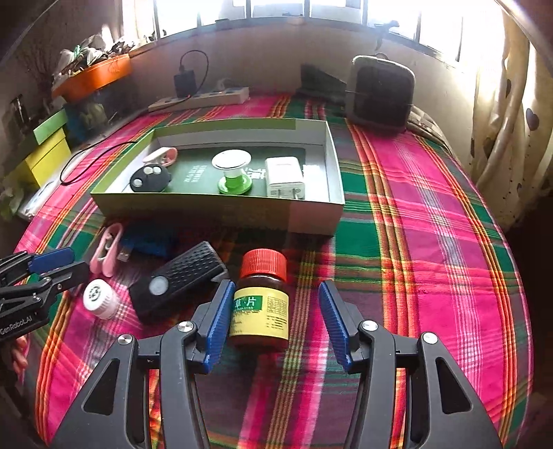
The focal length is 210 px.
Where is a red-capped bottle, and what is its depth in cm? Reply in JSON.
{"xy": [260, 312], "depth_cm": 9.8}
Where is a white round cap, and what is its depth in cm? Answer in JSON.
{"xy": [100, 299], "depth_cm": 10.5}
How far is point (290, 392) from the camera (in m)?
0.09
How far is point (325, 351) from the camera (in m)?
0.11
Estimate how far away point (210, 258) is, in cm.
12.5
